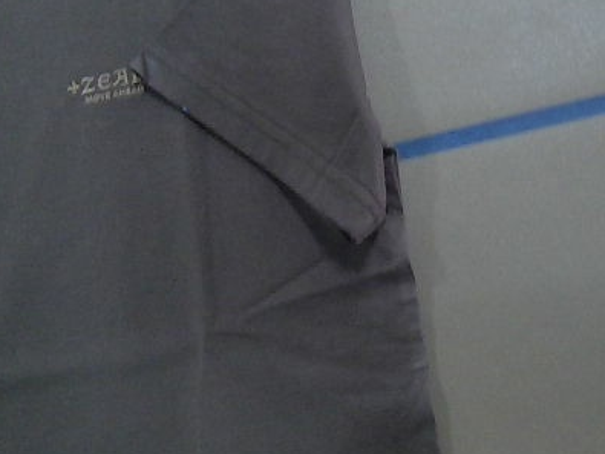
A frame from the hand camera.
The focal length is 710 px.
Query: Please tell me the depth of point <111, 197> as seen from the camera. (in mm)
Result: 386 mm
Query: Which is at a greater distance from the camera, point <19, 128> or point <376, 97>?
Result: point <19, 128>
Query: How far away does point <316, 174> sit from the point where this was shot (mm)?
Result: 349 mm
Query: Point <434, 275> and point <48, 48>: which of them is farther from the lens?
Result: point <48, 48>
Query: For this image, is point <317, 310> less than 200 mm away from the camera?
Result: no
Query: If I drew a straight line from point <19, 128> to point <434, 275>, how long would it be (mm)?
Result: 249 mm
